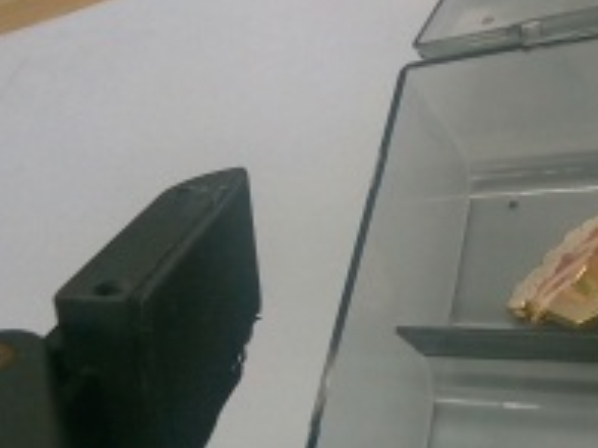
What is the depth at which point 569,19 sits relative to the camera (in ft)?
0.449

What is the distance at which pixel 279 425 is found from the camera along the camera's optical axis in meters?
0.188

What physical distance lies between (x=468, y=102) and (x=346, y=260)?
0.063 m

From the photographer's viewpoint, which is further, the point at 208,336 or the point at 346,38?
the point at 346,38

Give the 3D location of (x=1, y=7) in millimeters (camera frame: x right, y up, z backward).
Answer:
(-210, 158, -532)

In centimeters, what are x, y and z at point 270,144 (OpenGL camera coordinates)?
(-0.9, 2.9, -24.9)

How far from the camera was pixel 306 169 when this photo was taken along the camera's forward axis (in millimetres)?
232

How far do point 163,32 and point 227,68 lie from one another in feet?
0.211

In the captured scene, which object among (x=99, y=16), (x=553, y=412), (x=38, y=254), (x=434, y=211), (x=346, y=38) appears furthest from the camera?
(x=99, y=16)

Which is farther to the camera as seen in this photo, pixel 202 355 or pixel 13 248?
pixel 13 248

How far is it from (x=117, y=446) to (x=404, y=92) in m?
0.106

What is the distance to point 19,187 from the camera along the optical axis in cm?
34.0

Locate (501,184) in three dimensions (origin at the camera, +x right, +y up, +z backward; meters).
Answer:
(0.056, 0.011, -0.177)

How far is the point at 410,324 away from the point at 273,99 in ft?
0.438

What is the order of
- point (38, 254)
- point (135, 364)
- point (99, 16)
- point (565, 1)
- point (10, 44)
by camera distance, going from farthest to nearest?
point (10, 44), point (99, 16), point (38, 254), point (565, 1), point (135, 364)

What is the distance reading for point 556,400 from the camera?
0.472ft

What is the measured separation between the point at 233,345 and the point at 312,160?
14.2 centimetres

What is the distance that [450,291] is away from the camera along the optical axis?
17.0 centimetres

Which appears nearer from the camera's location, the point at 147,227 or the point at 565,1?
the point at 147,227

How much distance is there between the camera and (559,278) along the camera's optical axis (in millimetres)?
148

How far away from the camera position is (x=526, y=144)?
0.572 ft

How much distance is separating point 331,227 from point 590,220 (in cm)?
8.5

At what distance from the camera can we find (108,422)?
77mm
